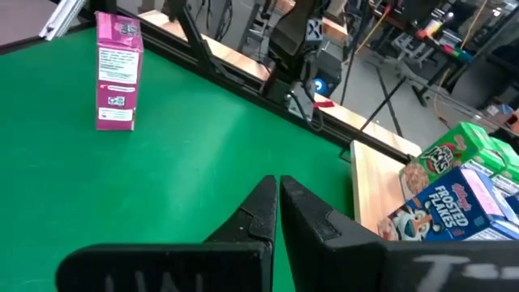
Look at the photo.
<question>What is the true length of the pink carton, not its size in pixels?
a) 267 millimeters b) 132 millimeters c) 379 millimeters d) 188 millimeters</question>
<answer>b) 132 millimeters</answer>
<question>How far off is the blue cereal box at (x=460, y=210) from whoever took this picture?
a) 156 millimeters b) 103 millimeters c) 237 millimeters d) 68 millimeters</question>
<answer>c) 237 millimeters</answer>
<question>How far into the scene is the pink carton, counting from the camera?
a) 269 millimeters b) 430 millimeters</question>
<answer>a) 269 millimeters</answer>
